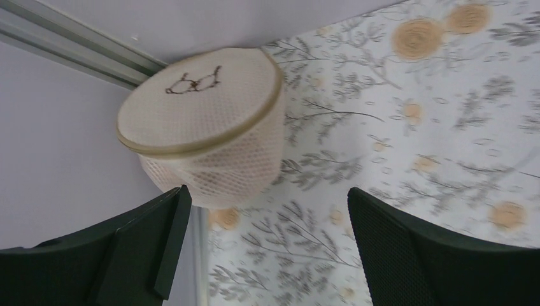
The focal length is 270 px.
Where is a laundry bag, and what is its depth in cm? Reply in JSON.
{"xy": [201, 115], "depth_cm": 22.3}
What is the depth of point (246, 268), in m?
0.287
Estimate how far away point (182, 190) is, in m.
0.137
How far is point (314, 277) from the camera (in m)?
0.257
